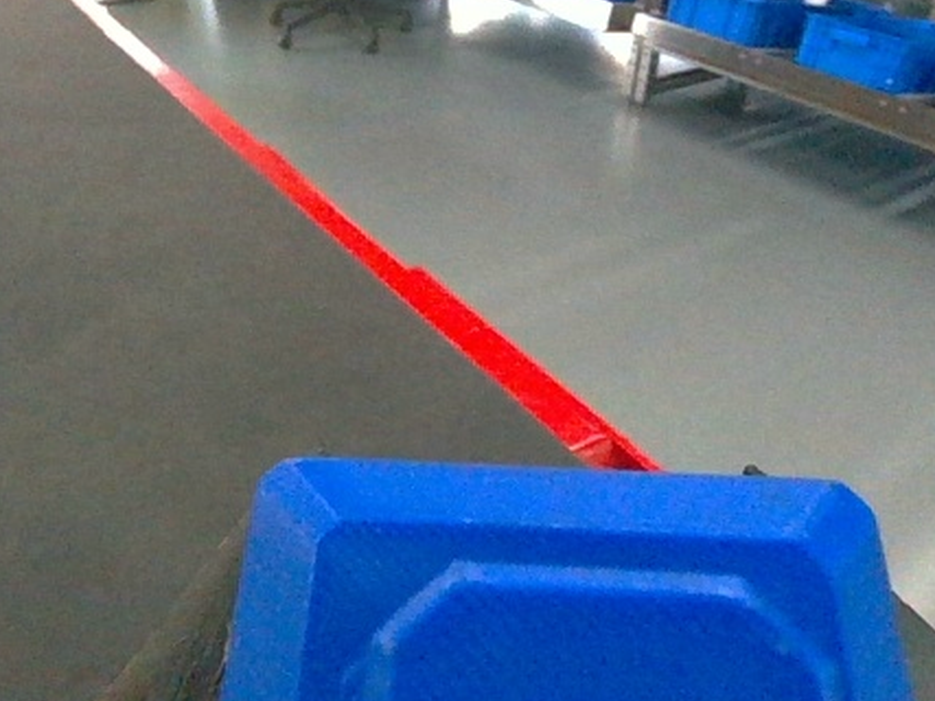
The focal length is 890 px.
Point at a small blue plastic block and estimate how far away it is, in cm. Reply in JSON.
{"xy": [463, 634], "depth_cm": 5.9}
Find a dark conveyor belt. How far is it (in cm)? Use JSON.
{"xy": [33, 327], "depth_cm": 59.6}
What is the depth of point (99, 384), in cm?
54.9
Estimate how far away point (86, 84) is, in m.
0.992
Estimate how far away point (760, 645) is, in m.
0.061
